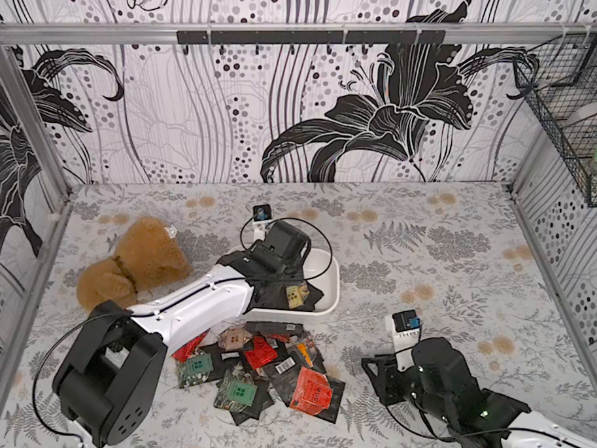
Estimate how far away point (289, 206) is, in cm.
120.1
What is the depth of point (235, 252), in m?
0.691
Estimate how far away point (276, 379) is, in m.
0.897
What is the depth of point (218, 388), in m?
0.901
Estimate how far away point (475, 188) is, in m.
1.239
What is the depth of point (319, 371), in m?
0.910
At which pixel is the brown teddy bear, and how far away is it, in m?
(149, 254), 0.969 m
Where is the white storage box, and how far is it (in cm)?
(321, 267), 107.7 cm
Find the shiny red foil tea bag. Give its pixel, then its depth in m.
(188, 348), 0.931 m
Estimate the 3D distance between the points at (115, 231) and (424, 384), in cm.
78.6
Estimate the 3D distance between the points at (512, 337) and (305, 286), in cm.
42.8
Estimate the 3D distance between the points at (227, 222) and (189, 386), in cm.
41.3
